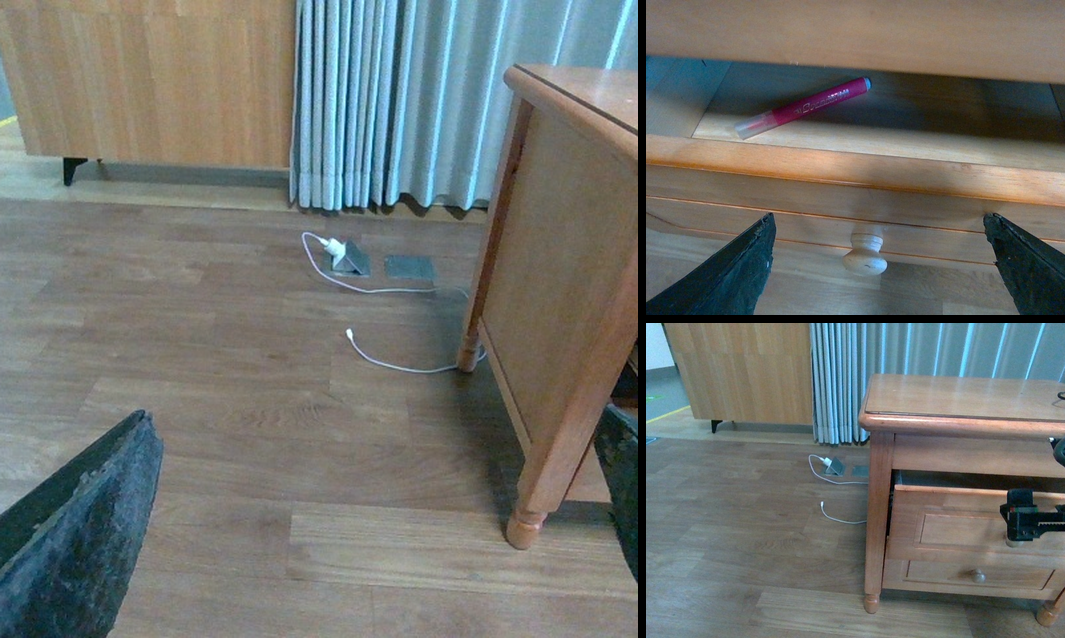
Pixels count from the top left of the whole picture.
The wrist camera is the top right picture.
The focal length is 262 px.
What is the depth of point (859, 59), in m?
0.113
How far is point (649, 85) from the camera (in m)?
0.175
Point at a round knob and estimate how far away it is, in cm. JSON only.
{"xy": [866, 253], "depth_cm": 12.8}
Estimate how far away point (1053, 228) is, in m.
0.102
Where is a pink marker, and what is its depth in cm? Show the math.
Pixel: (802, 108)
Edges: (737, 132), (870, 81)
Size in pixels = √((870 - 737)² + (132 - 81)²) = 142 px
Physical size ≈ 12.6 cm
Depth = focal length · physical size / size in pixels = 262 · 12.6 / 142 = 23.2 cm
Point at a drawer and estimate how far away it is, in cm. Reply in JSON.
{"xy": [855, 171], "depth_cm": 8.9}
